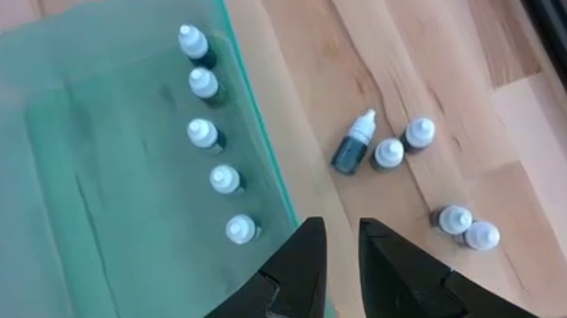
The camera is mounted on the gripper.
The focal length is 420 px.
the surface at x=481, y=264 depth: 28.0 centimeters
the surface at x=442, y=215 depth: 26.2 centimeters
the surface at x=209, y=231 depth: 30.3 centimeters
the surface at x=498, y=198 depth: 28.7 centimeters
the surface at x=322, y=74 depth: 31.5 centimeters
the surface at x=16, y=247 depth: 31.4 centimeters
